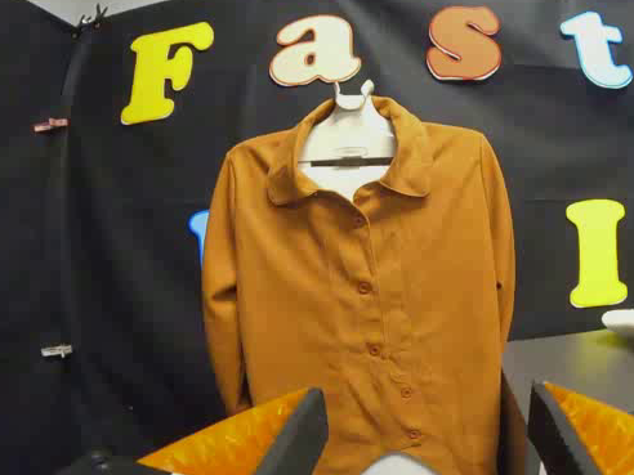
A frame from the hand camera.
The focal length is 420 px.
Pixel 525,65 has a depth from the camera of 90 cm.
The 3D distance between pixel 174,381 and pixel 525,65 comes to 130 cm.
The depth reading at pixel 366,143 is 57 cm.
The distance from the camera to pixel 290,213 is 57 cm.
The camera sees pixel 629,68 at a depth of 83 cm.
